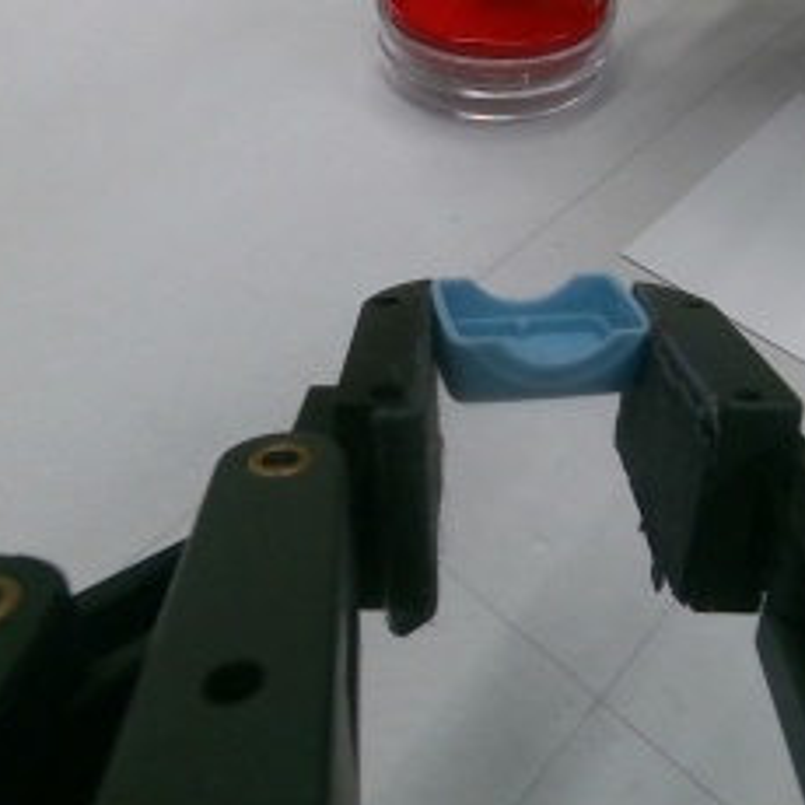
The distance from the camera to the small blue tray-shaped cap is 4.2 inches.
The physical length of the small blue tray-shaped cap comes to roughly 1.1 inches.
